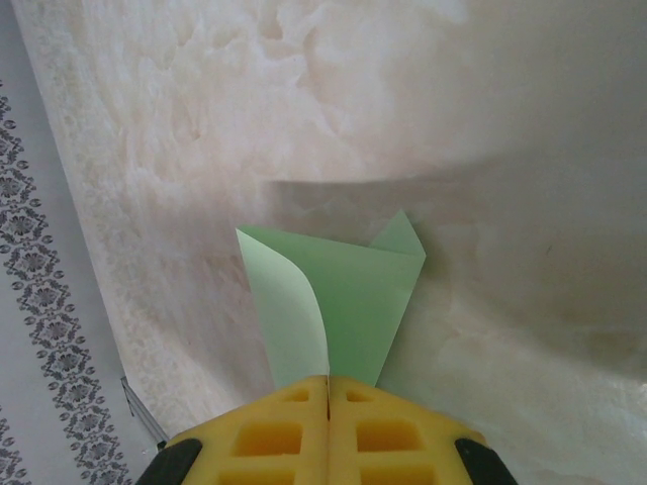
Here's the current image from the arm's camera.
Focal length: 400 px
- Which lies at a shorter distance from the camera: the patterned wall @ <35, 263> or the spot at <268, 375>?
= spot at <268, 375>
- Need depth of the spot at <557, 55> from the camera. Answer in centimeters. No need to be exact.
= 8
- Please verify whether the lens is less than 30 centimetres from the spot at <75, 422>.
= No
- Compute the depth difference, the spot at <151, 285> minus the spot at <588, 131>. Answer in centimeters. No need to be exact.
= 29
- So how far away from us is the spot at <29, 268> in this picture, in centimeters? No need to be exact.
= 62
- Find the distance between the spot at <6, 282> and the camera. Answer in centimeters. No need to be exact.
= 60
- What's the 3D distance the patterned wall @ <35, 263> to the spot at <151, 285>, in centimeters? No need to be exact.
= 39
